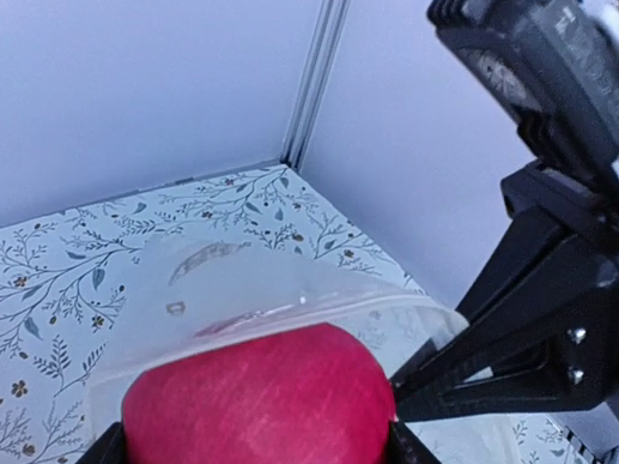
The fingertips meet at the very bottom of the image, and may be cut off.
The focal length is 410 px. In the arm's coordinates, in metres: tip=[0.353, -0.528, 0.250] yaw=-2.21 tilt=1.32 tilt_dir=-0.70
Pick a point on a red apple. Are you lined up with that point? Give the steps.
Red apple: at (258, 434)
Spot straight below the gripper: (257, 445)
Offset right in the image ≈ -0.005 m
Offset up in the image ≈ -0.006 m (measured parallel to the ground, though from here the point appears above the landing spot)
Image right, in the arm's axes = (cos(yaw), sin(yaw)) = (cos(-2.21), sin(-2.21)) = (-0.597, -0.803)
Image up, in the arm's axes = (-sin(yaw), cos(yaw)) = (0.803, -0.597)
Move = offset right × image right + offset up × image up = -0.005 × (-0.597, -0.803) + (-0.006) × (0.803, -0.597) = (-0.002, 0.008) m
Target = tip + move = (0.353, -0.528) + (-0.002, 0.008) = (0.351, -0.520) m
Length of the move = √((-0.002)² + 0.008²) = 0.008 m
Lined up (within 0.02 m)? 0.008 < 0.02, so yes
